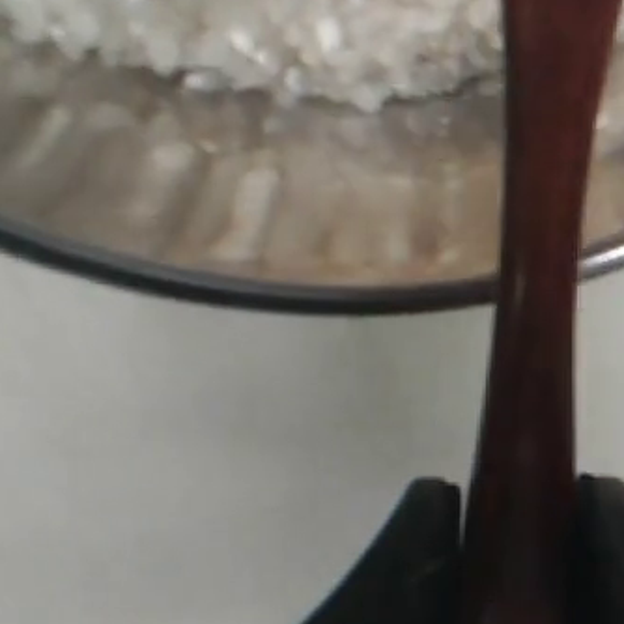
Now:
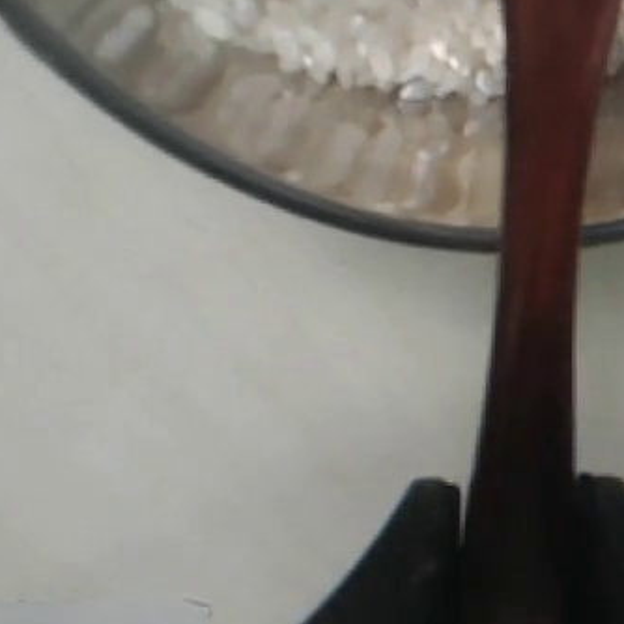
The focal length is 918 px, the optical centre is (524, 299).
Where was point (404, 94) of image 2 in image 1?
[189, 82]
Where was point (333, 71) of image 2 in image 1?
[94, 49]
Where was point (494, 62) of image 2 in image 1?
[311, 62]
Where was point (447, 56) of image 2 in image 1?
[253, 49]
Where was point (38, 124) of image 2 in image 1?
out of view
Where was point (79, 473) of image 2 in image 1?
out of view
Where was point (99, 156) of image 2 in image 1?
out of view
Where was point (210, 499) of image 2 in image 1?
out of view
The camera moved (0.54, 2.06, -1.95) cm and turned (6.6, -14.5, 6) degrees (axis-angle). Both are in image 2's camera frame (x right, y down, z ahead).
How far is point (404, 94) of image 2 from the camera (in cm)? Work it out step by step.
In image 1: (189, 82)
Lens distortion: small
Without the rotation = (189, 82) rotated by (-6.6, 14.5, -6) degrees = (425, 222)
Parallax in y = 222 - 94 = 128 px
Pixels from centre = 222 - 299 = -77 px
Depth = (focal length * move down - pixels from centre * move ahead) / parallax = (918 * 2.06 - (-77) * (-1.95)) / 128 = (1891.08 - 150.15) / 128 = 1740.93 / 128 = 13.6 cm
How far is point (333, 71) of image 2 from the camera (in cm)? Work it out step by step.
In image 1: (94, 49)
Lens distortion: small
Without the rotation = (94, 49) rotated by (-6.6, 14.5, -6) degrees = (342, 205)
Parallax in y = 205 - 71 = 134 px
Pixels from centre = 205 - 299 = -94 px
Depth = (focal length * move down - pixels from centre * move ahead) / parallax = (918 * 2.06 - (-94) * (-1.95)) / 134 = (1891.08 - 183.3) / 134 = 1707.78 / 134 = 12.7 cm
